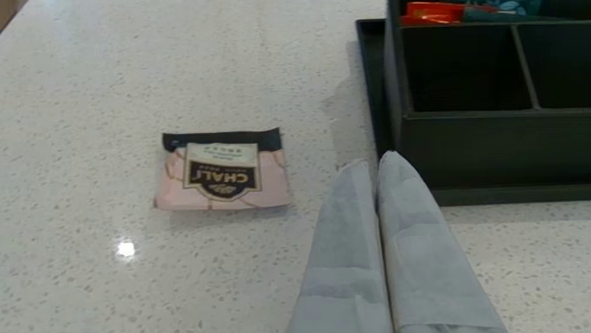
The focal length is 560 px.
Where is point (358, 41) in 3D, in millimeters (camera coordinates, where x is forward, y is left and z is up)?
(544, -60, 119)

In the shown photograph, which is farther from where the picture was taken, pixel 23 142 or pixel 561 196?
pixel 23 142

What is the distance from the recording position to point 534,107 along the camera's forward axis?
335mm

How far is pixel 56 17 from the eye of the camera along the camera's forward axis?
0.624 m

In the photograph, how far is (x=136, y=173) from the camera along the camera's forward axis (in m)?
0.412

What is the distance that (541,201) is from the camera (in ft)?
1.191

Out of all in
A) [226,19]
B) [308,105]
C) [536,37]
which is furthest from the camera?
[226,19]

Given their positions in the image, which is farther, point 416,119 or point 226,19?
point 226,19

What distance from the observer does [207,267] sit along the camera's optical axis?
1.118ft

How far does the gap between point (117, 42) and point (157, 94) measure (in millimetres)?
113

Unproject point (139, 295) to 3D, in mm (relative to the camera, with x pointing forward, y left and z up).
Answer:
(328, 91, -76)

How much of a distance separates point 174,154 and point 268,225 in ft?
0.298

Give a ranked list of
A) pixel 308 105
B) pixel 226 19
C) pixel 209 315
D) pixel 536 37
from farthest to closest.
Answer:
pixel 226 19 → pixel 308 105 → pixel 536 37 → pixel 209 315

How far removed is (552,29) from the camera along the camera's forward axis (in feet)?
1.248

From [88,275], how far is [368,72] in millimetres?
281

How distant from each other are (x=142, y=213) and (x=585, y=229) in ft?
0.946

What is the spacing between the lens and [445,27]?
38.3 cm

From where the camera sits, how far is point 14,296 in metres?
0.335

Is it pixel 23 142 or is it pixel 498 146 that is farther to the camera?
pixel 23 142

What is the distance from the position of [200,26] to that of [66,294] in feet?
1.112

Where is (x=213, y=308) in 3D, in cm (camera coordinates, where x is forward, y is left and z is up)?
(31.8, 4.6, -8.1)

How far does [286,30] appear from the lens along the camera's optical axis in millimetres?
573

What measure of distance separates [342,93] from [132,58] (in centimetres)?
20.8
